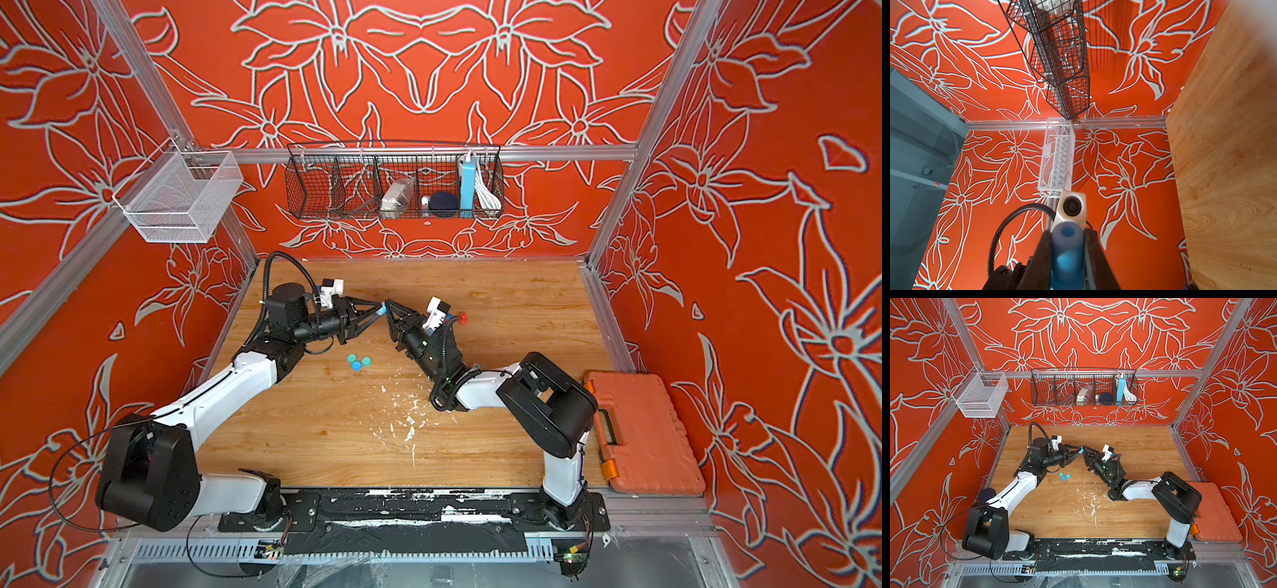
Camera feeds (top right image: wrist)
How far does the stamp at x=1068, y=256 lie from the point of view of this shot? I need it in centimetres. Close to 7.5 centimetres.
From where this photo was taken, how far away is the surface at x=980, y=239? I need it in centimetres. It's 60.7 centimetres away.
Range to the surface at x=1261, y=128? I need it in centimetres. I'd estimate 27.2 centimetres.
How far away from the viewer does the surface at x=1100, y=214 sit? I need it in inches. Its depth is about 24.0 inches.
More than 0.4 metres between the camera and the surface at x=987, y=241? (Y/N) Y
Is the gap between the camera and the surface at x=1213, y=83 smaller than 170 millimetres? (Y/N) N
